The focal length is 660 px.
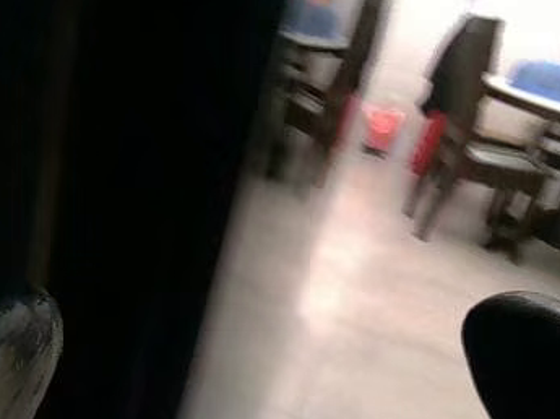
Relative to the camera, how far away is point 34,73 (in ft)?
0.415

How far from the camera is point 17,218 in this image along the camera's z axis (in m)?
0.139

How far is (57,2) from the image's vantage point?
0.394ft

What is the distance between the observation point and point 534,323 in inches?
3.56

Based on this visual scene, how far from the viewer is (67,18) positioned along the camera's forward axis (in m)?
0.123

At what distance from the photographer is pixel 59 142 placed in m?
0.134
